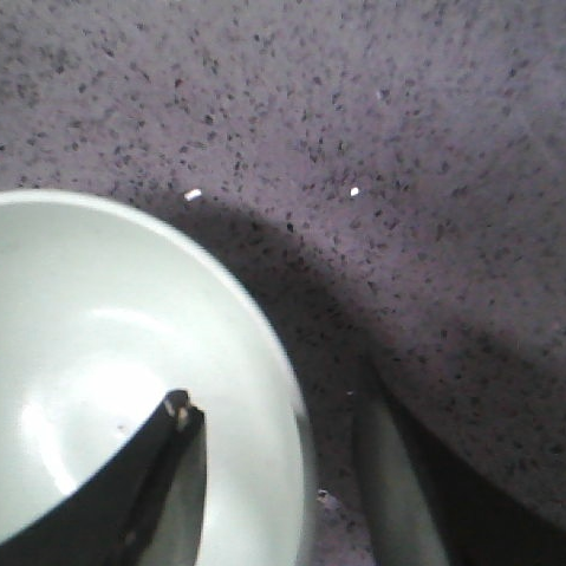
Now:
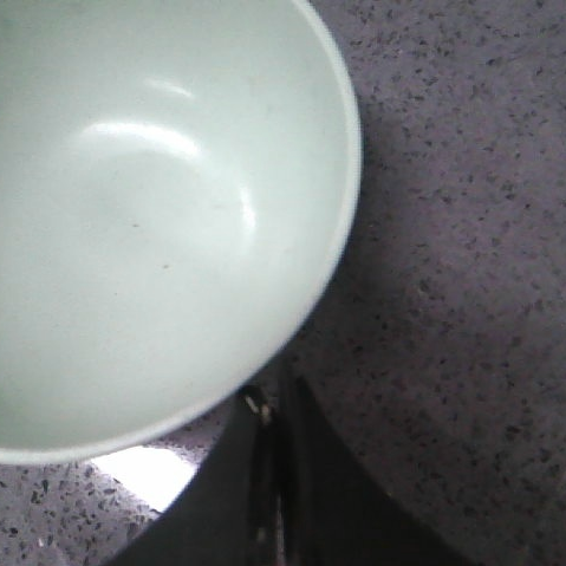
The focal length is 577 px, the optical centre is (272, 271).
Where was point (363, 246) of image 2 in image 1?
[343, 427]
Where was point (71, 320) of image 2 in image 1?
hidden
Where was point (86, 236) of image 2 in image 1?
[70, 453]
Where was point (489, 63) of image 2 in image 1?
[452, 201]
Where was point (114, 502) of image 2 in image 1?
out of view
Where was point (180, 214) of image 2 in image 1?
hidden
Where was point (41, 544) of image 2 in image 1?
out of view
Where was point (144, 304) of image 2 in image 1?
hidden
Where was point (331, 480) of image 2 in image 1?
on the gripper
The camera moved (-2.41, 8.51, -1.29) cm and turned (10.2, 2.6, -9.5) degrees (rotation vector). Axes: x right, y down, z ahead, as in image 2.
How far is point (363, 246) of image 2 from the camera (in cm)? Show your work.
Match in image 1: (343, 427)
Lens distortion: small
With the camera's turn undone = (343, 427) rotated by (-10.2, -2.6, 9.5) degrees = (283, 551)
Disparity in y = 551 - 246 = 305 px
Pixels from centre = 551 - 271 = 280 px
Depth = (focal length × move down - pixels from centre × move ahead) / disparity = (577 × 8.51 - 280 × (-1.29)) / 305 = (4910.27 - (-361.2)) / 305 = 5271.47 / 305 = 17.3 cm
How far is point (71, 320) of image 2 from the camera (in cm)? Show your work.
Match in image 1: hidden, so can't triangulate
Depth by eye ≈ 16.7 cm
